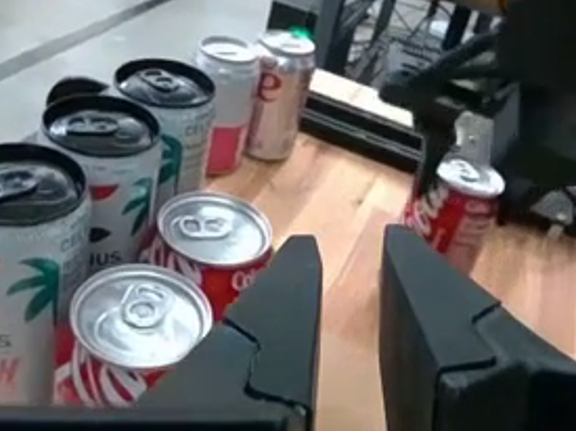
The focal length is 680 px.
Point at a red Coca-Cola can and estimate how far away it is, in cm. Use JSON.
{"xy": [210, 241], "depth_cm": 30.8}
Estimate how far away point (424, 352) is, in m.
0.080
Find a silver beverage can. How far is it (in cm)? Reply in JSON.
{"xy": [285, 49], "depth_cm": 65.0}
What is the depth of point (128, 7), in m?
3.239
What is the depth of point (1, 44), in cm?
266.4
